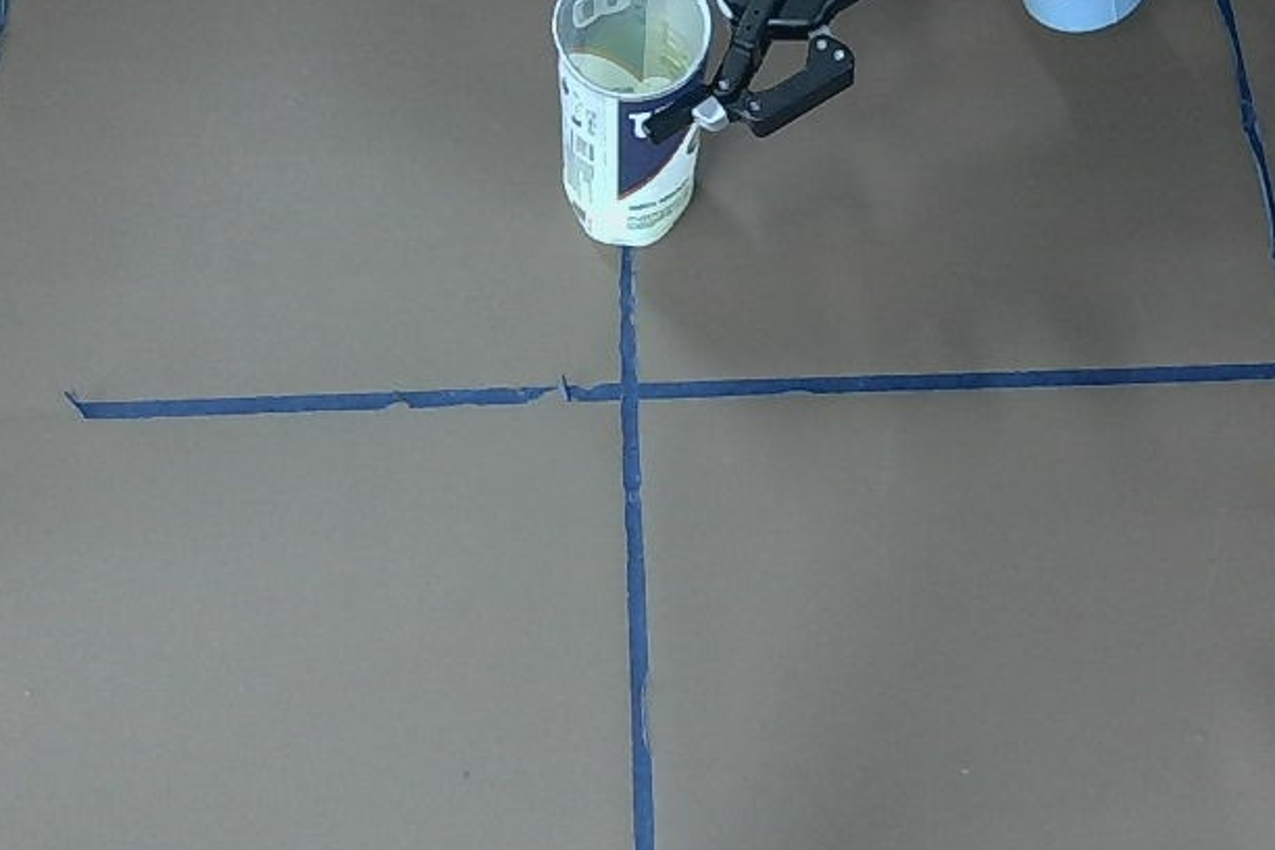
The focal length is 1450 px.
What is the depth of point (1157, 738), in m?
0.765
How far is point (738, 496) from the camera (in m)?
0.811
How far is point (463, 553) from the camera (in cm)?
79.4
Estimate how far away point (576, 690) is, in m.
0.765
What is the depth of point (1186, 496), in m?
0.818
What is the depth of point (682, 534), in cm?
80.3
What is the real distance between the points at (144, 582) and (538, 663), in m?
0.218
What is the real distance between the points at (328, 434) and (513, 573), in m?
0.134
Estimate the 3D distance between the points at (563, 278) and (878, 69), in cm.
24.4
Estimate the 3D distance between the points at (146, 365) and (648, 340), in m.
0.287
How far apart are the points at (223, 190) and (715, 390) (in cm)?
32.4
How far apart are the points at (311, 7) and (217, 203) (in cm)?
14.3
